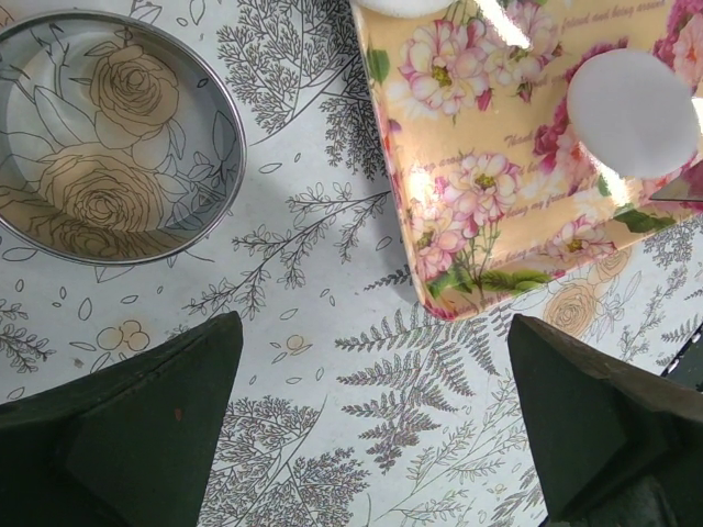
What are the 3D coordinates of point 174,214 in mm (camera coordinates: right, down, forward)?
(-65, -18, 178)

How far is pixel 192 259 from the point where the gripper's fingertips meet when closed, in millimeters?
81

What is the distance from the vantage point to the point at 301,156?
0.612 feet

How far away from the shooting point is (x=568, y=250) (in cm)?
23.7

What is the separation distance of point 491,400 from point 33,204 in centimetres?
23.3

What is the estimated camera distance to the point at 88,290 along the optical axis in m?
0.177

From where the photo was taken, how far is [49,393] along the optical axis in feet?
0.293

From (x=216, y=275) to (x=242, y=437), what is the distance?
0.080 m

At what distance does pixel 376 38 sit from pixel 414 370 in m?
0.154

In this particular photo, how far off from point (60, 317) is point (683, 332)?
359 mm

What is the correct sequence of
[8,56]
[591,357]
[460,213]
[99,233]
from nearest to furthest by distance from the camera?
[591,357] < [8,56] < [99,233] < [460,213]

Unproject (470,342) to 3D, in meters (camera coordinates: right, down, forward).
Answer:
(0.063, 0.041, 0.245)

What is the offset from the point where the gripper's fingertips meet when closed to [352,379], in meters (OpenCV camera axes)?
(-0.007, 0.036, 0.079)

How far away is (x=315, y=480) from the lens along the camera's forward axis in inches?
9.46

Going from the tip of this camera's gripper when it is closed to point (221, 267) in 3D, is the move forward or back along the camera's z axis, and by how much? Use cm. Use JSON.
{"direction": "forward", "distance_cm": 4.1}

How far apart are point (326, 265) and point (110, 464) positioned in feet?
0.431

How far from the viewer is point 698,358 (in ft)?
1.057

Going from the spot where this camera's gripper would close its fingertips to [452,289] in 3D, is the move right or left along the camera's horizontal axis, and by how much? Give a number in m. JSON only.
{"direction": "right", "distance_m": 0.041}

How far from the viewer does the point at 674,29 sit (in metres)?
0.219

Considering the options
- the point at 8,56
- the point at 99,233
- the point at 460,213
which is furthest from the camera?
the point at 460,213

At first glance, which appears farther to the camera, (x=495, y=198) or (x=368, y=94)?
(x=495, y=198)

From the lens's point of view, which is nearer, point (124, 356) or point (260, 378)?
point (124, 356)

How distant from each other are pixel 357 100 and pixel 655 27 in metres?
0.153

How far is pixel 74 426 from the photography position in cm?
7.2

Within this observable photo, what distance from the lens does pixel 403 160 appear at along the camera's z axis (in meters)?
0.197

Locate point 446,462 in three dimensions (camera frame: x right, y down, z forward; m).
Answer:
(0.055, 0.116, 0.269)

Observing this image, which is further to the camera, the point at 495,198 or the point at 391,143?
the point at 495,198
